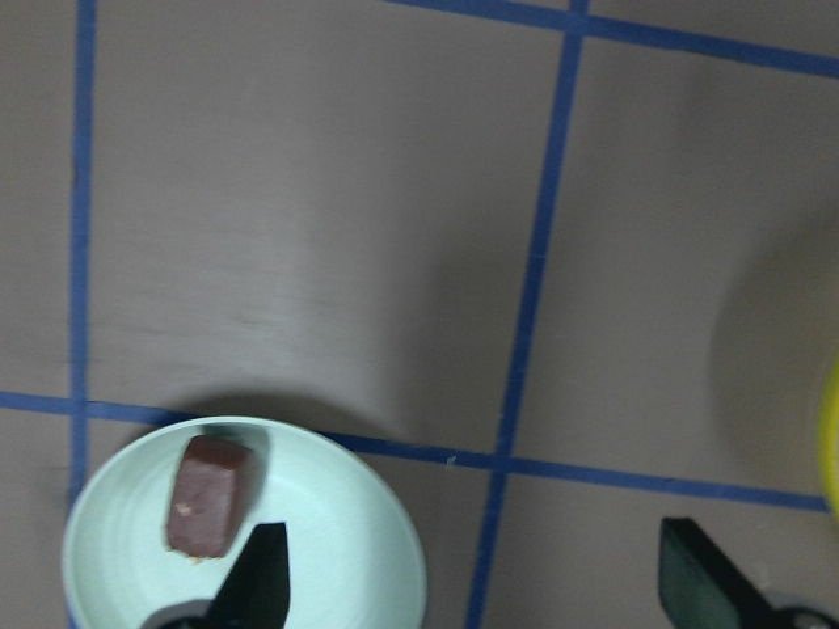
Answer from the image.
In the eye-in-hand camera, the up/down gap between the gripper's aim and the plate located at (x=357, y=564) is 108 millimeters down.
For the fingertips to be even with the plate located at (x=357, y=564), the arm must advance 185 millimeters.
With respect to the gripper tips, the lateral displacement of the plate located at (x=357, y=564) is 51 millimeters left.
